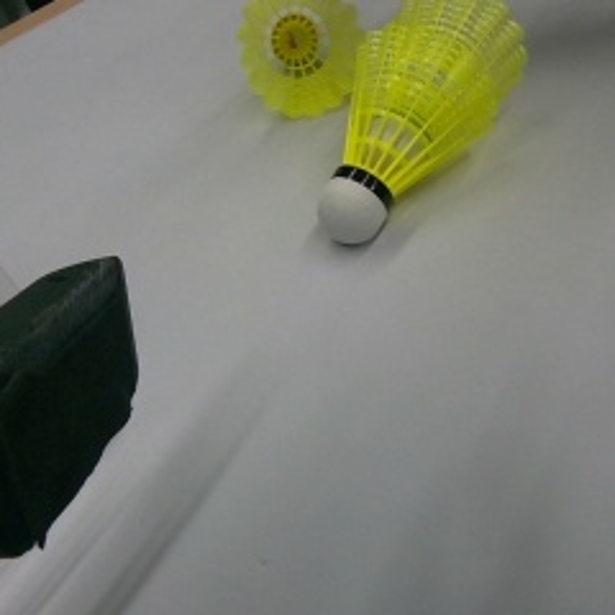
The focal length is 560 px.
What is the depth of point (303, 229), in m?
0.237
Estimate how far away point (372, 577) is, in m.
0.141
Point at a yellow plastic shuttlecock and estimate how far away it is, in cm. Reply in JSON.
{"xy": [442, 62], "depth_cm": 22.0}
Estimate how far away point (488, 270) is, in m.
0.207
